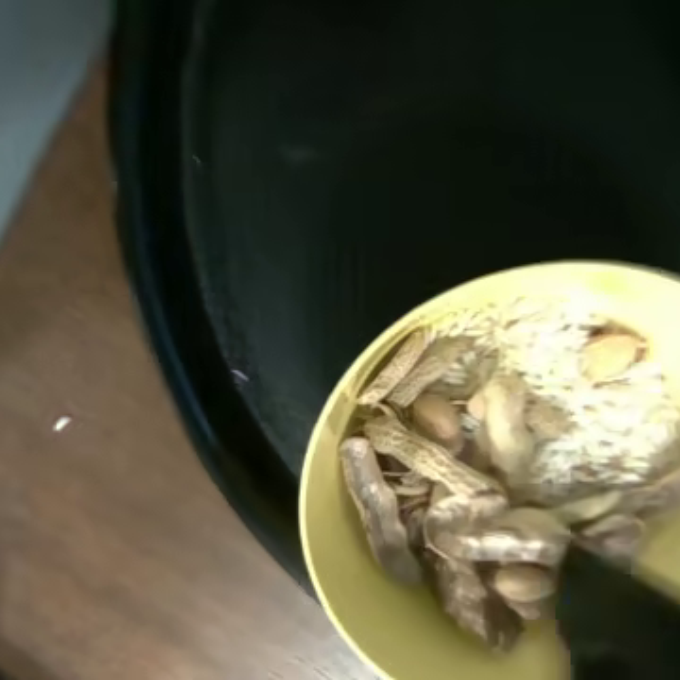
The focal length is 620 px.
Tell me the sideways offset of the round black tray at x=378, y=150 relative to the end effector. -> right by 3.3 cm
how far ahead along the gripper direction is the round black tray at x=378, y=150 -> about 11.5 cm
